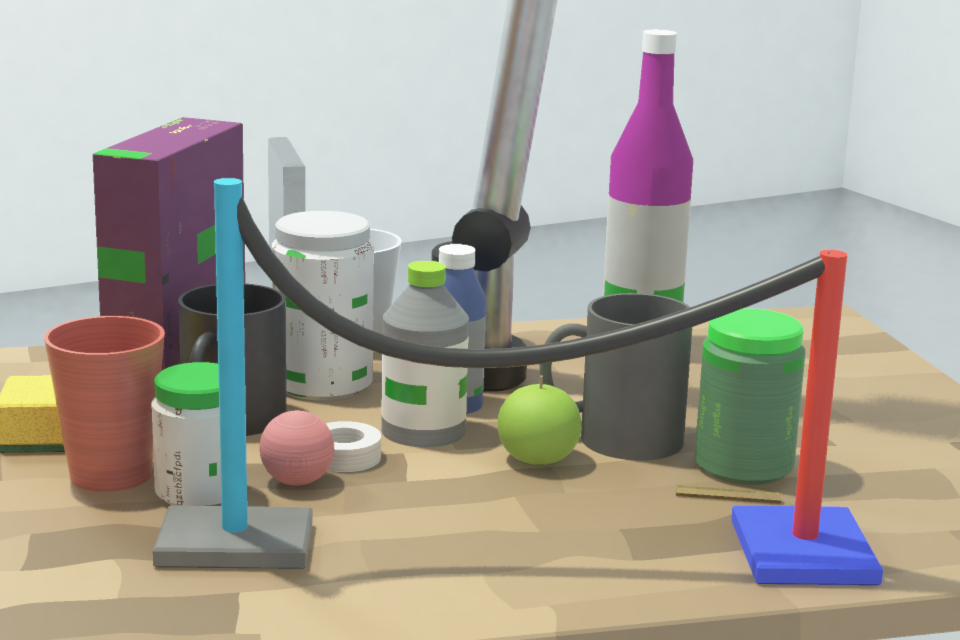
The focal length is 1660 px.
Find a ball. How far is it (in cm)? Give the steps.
Pixel: (297, 448)
Edges: (260, 448), (333, 448)
Apparent size = 333 - 260 = 73 px
True size ≈ 5.4 cm
Distance from the camera = focal length · true size / apparent size = 1660 · 5.4 / 73 = 122.8 cm
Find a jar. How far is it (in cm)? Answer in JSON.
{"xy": [750, 396], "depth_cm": 125.9}
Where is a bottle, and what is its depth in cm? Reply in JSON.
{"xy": [425, 389], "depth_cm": 132.3}
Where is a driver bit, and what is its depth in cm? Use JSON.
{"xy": [728, 494], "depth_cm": 125.8}
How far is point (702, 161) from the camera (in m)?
5.018
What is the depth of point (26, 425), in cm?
129.8
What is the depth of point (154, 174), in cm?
134.9
